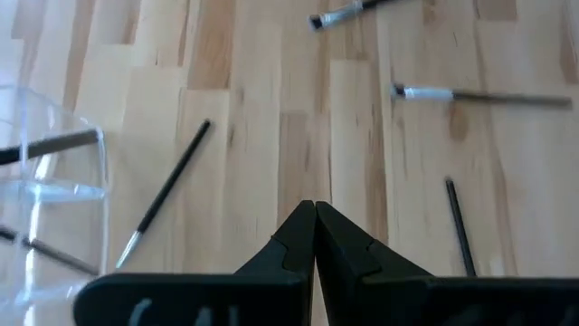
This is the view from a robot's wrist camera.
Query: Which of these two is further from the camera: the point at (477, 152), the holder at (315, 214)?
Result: the point at (477, 152)
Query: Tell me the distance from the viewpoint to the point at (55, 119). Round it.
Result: 25cm
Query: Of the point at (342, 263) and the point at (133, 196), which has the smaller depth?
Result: the point at (342, 263)
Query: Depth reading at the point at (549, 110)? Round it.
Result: 25cm
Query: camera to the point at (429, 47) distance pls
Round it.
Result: 26cm
